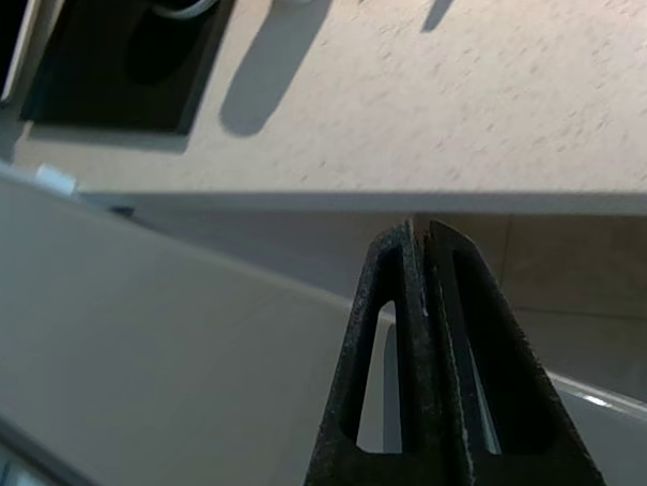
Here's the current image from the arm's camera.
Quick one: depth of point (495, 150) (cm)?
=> 49.1cm
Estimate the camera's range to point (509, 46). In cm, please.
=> 51.1cm
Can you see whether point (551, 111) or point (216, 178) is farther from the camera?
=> point (216, 178)
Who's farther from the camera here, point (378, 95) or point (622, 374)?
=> point (622, 374)
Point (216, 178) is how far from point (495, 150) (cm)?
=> 25.8cm
